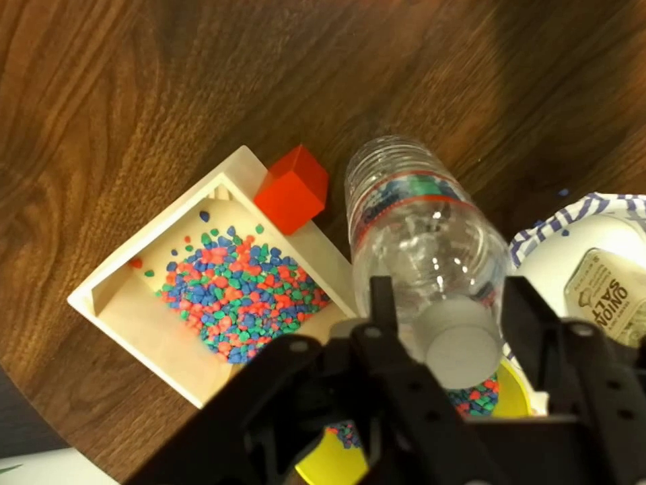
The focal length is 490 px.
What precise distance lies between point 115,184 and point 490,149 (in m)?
0.254

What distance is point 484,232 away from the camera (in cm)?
18.4

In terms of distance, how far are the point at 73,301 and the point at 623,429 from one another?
1.025ft

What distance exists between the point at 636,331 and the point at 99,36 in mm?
363

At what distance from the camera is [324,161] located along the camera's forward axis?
332 mm

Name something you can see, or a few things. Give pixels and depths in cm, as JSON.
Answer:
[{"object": "red block", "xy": [291, 192], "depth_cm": 27.7}]

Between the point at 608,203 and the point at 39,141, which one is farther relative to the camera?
the point at 39,141

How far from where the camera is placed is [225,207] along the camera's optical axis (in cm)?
34.9

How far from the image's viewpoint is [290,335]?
0.121m

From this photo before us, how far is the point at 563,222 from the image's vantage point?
0.296 m

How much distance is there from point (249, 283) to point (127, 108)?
140mm

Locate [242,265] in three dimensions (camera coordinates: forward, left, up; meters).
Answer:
(0.363, 0.058, -0.017)

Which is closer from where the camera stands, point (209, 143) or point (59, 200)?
point (209, 143)

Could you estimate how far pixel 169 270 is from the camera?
368 mm

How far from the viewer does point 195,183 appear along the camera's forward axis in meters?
0.343

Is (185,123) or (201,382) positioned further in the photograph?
(201,382)

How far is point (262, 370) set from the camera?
0.110 meters

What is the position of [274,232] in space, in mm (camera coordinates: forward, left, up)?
(289, 27, 6)
